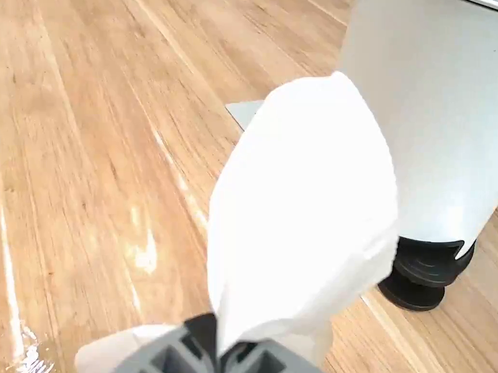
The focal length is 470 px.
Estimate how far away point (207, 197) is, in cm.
45.0
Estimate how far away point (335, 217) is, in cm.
11.9
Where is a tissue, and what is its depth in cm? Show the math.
Pixel: (300, 210)
Edges: (209, 214), (397, 220)
Size in pixels = √((397 − 209)² + (220 − 214)²) = 188 px
Physical size ≈ 5.1 cm
Depth = focal length × physical size / size in pixels = 470 × 5.1 / 188 = 12.8 cm
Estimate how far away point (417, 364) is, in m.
0.339
